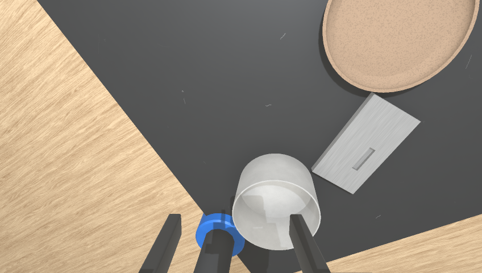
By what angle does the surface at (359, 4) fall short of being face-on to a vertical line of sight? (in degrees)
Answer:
0
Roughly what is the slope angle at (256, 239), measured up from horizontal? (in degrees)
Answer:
90
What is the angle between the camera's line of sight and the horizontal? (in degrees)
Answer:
66
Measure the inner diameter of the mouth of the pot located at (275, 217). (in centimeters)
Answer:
12
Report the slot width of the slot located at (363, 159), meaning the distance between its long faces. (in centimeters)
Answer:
1
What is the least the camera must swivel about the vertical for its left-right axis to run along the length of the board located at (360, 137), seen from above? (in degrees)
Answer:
62
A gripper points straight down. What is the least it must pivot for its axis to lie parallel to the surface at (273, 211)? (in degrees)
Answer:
90
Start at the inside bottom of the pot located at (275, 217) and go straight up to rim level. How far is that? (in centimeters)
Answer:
7
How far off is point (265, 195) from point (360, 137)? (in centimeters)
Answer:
17
